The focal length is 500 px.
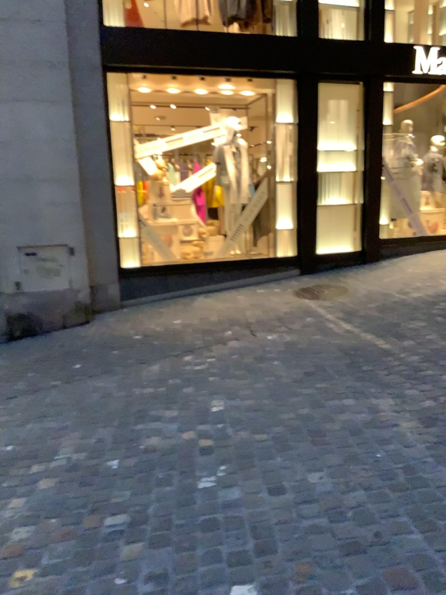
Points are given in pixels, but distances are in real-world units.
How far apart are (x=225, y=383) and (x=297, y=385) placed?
0.55 m

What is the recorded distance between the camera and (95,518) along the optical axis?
2184mm

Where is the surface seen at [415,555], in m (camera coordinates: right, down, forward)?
(0.67, 0.91, 1.72)

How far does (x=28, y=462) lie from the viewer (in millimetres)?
2809

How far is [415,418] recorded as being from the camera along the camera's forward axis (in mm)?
2709

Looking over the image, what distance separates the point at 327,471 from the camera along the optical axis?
2299 millimetres

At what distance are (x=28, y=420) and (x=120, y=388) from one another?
0.70 meters

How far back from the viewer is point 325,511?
6.60 feet

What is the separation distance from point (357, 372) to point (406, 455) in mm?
1181

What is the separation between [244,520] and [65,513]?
84 centimetres

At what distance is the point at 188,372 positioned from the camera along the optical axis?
4.00m

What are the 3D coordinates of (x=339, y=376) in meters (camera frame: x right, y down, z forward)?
(0.82, 0.60, 3.47)

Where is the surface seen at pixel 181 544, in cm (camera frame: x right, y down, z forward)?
(-16, 99, 194)

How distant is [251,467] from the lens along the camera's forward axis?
2426 millimetres

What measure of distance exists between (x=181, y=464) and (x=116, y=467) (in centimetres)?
36

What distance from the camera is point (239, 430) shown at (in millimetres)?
2846

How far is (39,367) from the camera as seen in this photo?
15.0ft
